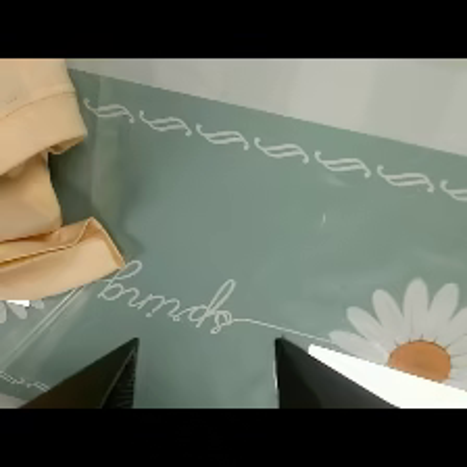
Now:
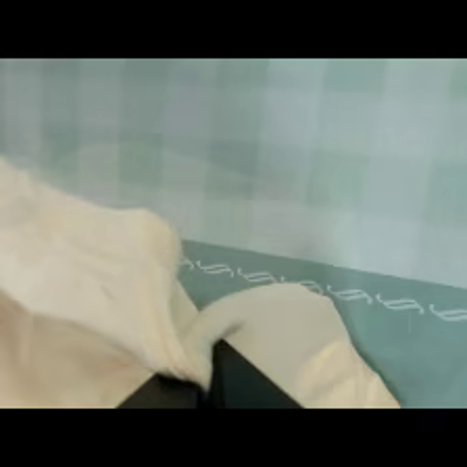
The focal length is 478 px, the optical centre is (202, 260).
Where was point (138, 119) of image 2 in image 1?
out of view
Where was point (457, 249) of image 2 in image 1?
[424, 107]
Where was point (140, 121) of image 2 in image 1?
out of view
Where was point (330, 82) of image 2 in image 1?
out of view
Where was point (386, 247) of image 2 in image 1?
[337, 101]
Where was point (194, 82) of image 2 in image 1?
out of view
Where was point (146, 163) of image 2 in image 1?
out of view
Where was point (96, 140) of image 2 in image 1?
out of view
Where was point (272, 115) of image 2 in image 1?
out of view
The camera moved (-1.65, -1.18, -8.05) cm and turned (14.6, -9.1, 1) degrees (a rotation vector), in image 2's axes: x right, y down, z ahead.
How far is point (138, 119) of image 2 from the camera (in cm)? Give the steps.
In image 1: out of view, so can't triangulate
Depth ≈ 39.1 cm
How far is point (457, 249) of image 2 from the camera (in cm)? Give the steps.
In image 1: (424, 107)
Lens distortion: small
Corrected for the turn = (424, 107) rotated by (-14.6, 9.1, -1) degrees = (508, 222)
Disparity in x = 508 − 457 = 51 px
Pixels from centre = 508 − 202 = 306 px
Depth = (focal length × move right − pixels from centre × move ahead) ÷ disparity = (478 × (-1.65) − 306 × (-8.05)) ÷ 51 = (-788.7 − (-2463.3)) ÷ 51 = 1674.6 ÷ 51 = 32.8 cm
